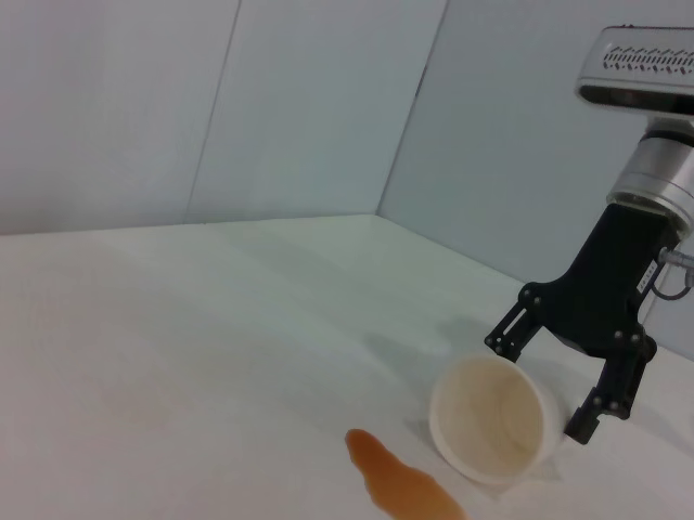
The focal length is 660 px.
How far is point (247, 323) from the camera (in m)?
0.48
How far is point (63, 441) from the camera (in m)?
0.30
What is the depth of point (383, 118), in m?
0.88
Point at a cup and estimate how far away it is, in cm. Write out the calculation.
Location: (497, 423)
Opposite edges: (455, 468), (527, 375)
Size in pixels = √((527 - 455)² + (468 - 375)²) = 118 px
Physical size ≈ 7.1 cm
Distance from the camera = focal length · physical size / size in pixels = 660 · 7.1 / 118 = 39.7 cm
